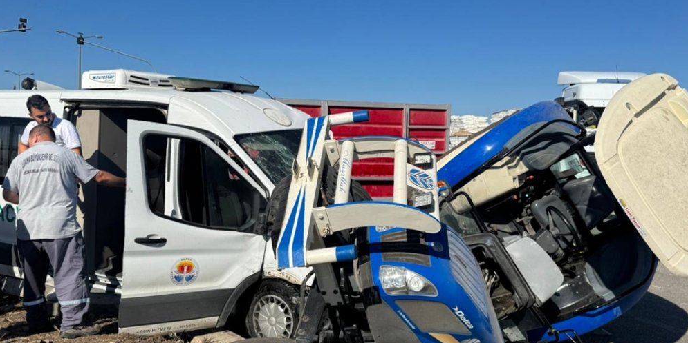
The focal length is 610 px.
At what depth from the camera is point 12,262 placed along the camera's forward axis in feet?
18.8

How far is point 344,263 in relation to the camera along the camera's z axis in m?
3.17

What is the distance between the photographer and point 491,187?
18.7 feet

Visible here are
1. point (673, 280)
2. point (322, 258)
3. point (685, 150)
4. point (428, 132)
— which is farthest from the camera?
point (428, 132)

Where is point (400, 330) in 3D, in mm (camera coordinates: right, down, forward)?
(287, 820, 3138)

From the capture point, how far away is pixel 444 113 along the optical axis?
12.6 metres

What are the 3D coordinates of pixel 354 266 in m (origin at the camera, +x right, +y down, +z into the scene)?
(0.05, 0.49, 3.17)

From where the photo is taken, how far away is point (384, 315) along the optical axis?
313cm

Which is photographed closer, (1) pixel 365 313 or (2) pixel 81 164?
(1) pixel 365 313

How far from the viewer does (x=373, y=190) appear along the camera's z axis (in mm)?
10910

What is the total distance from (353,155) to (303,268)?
4.62ft

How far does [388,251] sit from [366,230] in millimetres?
208

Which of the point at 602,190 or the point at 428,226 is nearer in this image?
the point at 428,226

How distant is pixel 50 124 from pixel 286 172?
2.34 meters

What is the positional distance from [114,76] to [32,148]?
1.55m

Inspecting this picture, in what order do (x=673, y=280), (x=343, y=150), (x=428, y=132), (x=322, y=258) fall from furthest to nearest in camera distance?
(x=428, y=132) > (x=673, y=280) > (x=343, y=150) > (x=322, y=258)

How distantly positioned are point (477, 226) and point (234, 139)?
2319mm

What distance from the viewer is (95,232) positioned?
6.15 m

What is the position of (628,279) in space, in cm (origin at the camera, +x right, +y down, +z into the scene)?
(247, 95, 539)

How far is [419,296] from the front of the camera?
3092 mm

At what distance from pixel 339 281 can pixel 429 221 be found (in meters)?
0.57

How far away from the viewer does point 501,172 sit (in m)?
5.66
